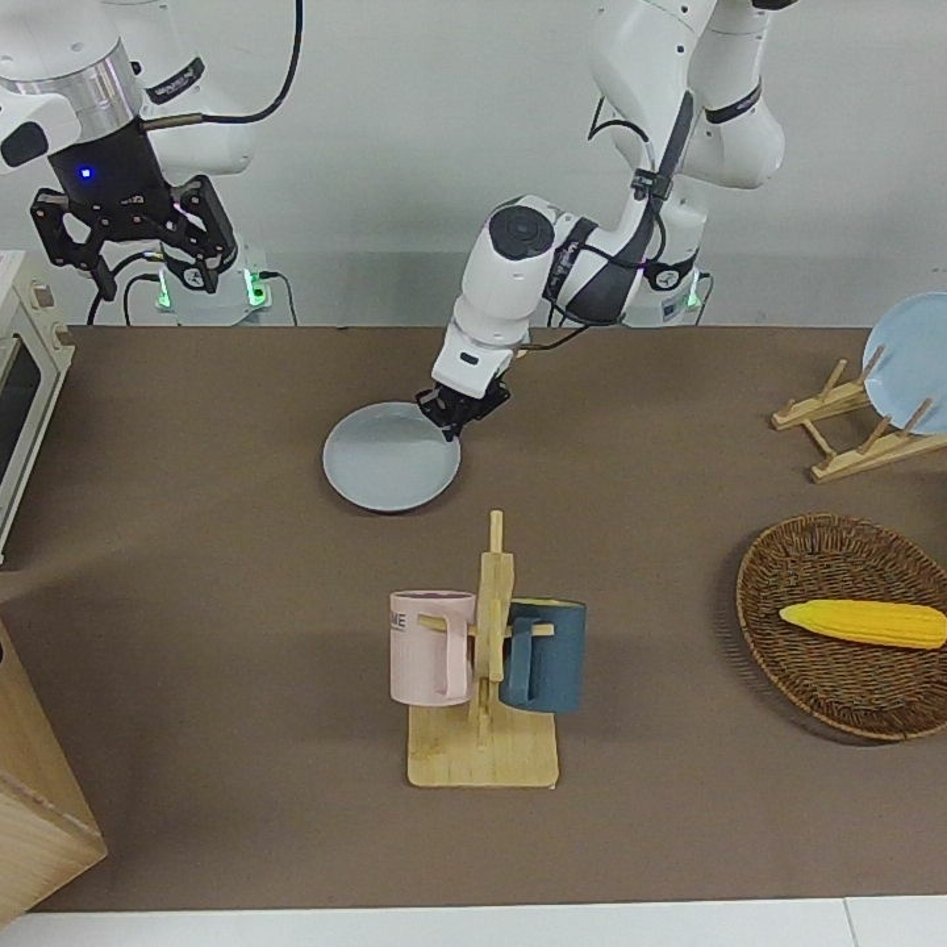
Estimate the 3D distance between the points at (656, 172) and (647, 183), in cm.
1.4
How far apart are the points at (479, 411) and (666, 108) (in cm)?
42.1
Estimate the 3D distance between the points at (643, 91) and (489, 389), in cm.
36.4
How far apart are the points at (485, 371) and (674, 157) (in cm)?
30.0
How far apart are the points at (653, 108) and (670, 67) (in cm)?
4.1
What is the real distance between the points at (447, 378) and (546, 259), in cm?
16.9
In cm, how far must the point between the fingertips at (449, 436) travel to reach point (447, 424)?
4.4
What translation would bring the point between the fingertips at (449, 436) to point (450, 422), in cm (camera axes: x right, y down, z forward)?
0.1, -1.5, -4.9
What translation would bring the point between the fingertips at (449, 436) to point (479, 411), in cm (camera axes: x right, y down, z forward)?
4.0, -3.1, -4.4
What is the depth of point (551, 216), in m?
0.886
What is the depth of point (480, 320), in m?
0.887
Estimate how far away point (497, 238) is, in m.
0.819
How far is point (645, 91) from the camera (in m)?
0.834
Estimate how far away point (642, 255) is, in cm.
88.8
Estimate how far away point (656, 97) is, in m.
0.834
